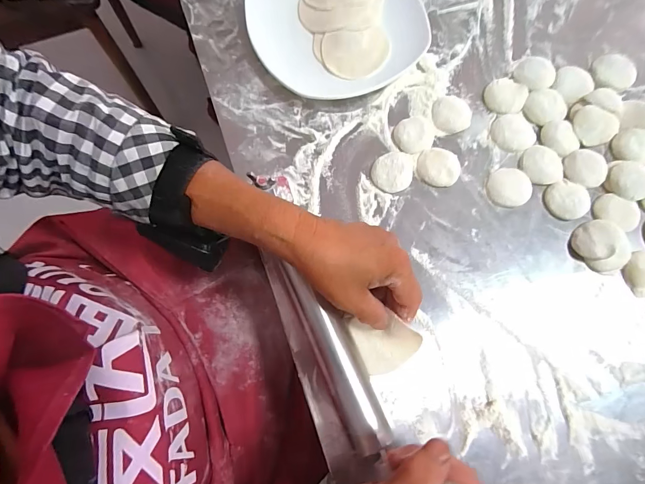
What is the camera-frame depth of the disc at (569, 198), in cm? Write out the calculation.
Edge pixels: (542, 200), (591, 200)
Actual size across the line of sight: about 4.6 cm
Size in the image = 591 - 542 = 49 px
Focal length: about 340 px
Distance from the camera = focal length * actual size / size in the image = 340 * 4.6 / 49 = 31.9 cm
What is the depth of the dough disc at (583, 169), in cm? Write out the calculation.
Edge pixels: (563, 169), (608, 169)
Actual size across the line of sight: about 4.4 cm
Size in the image = 608 - 563 = 45 px
Distance from the camera = focal length * actual size / size in the image = 340 * 4.4 / 45 = 33.2 cm
